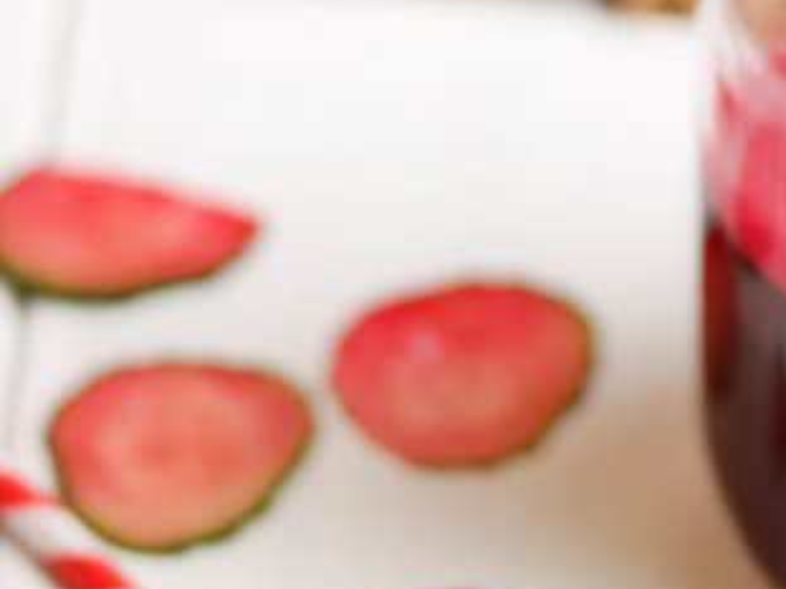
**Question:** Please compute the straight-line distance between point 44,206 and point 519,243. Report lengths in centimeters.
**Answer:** 7.1 cm

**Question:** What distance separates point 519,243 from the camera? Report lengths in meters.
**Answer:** 0.574 m

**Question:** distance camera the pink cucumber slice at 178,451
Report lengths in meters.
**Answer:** 0.544 m

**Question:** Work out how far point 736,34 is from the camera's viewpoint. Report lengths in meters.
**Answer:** 0.481 m

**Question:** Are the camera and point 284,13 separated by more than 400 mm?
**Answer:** yes

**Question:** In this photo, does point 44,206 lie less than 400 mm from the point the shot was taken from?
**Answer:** no

